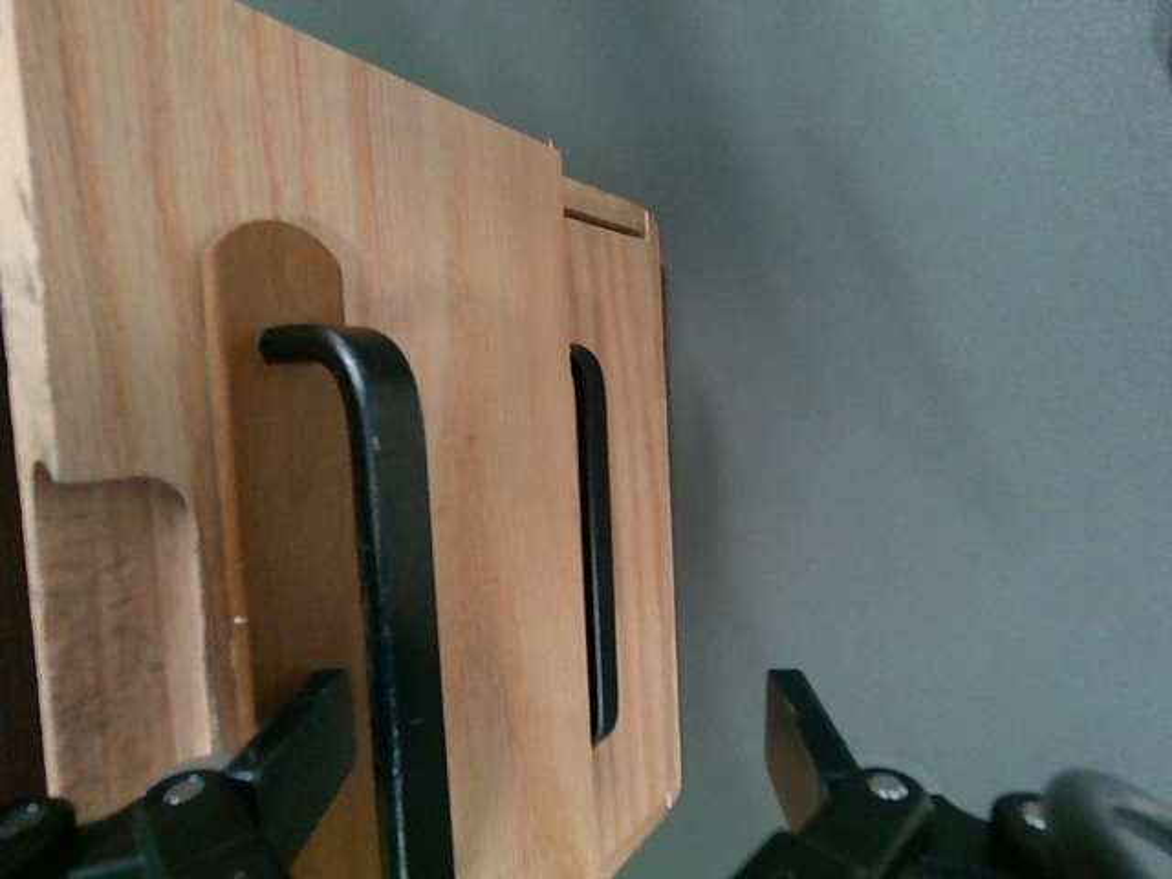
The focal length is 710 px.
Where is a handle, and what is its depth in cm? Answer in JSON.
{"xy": [583, 365], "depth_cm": 27.1}
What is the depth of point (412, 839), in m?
0.13
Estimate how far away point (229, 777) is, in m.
0.10
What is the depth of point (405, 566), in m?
0.13
